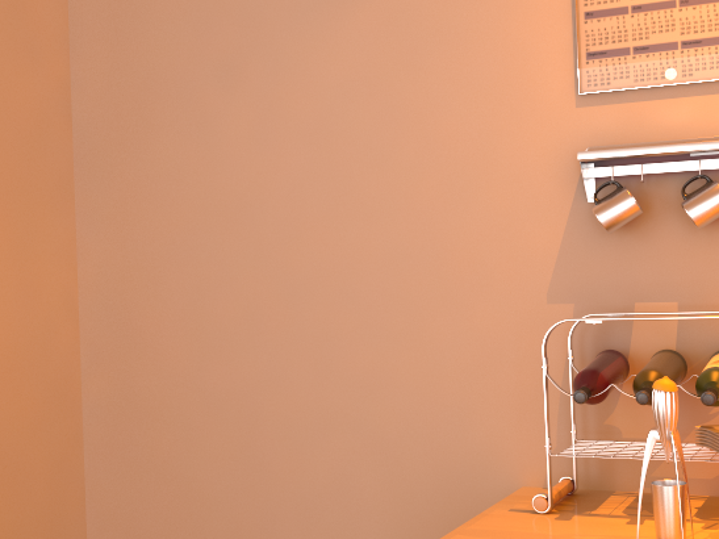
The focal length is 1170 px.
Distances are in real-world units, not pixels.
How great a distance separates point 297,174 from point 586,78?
0.72 metres

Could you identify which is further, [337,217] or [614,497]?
[337,217]

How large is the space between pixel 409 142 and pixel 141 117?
2.46ft

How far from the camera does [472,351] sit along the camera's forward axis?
2.62m

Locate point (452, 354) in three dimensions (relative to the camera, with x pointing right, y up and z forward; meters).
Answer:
(0.21, -0.19, 2.64)

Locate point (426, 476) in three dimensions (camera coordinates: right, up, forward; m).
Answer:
(0.15, -0.47, 2.67)

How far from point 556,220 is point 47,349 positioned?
4.36 feet

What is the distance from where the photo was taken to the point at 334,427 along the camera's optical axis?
9.07 ft

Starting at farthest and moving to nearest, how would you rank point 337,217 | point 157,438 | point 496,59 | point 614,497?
point 157,438
point 337,217
point 496,59
point 614,497

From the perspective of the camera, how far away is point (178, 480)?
116 inches

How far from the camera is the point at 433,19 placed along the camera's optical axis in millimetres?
2644

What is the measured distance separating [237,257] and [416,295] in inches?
19.0

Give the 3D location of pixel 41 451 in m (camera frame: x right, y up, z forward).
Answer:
(-0.80, -0.46, 2.92)

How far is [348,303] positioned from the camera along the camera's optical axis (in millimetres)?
2743

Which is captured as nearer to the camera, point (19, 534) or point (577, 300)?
point (577, 300)

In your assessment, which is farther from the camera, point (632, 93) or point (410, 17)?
point (410, 17)

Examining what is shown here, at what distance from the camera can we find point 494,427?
2600mm

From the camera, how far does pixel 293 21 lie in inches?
110

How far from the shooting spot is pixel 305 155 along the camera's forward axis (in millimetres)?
2785

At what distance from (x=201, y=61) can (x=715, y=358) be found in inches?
56.1

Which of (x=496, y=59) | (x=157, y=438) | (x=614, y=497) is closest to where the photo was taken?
(x=614, y=497)

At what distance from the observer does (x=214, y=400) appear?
2902mm

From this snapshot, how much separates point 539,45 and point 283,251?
2.55 feet
